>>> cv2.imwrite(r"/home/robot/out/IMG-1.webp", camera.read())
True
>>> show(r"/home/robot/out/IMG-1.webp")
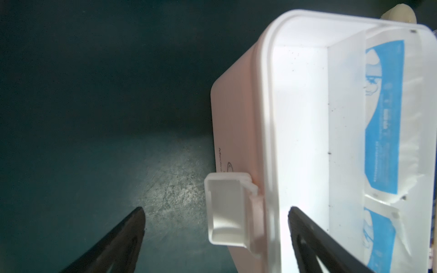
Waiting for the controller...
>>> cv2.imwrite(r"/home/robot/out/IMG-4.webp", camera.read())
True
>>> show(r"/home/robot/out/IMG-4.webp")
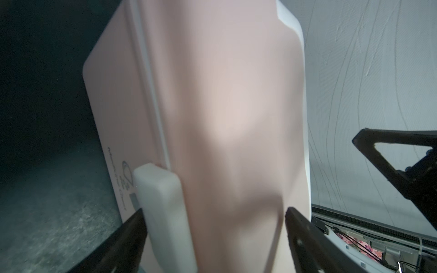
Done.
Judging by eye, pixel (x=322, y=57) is 15.6in from the camera.
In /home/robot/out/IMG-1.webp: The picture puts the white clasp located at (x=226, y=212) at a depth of 4.1in.
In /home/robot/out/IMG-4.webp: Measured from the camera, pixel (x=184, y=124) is 2.4in away.
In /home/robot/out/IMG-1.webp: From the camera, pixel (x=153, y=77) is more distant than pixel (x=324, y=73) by 2.4in.
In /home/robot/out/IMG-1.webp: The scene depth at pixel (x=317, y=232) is 2.8in.
